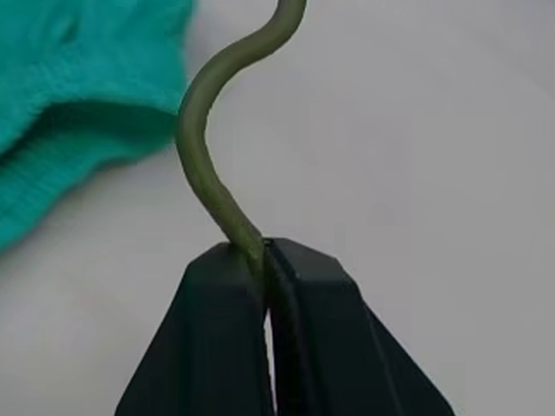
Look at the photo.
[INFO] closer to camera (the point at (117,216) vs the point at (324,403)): the point at (324,403)
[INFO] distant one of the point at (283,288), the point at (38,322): the point at (38,322)
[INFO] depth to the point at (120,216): 19.0 centimetres
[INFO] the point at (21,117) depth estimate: 16.5 centimetres
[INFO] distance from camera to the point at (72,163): 17.8 centimetres
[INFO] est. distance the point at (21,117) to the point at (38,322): 5.3 centimetres
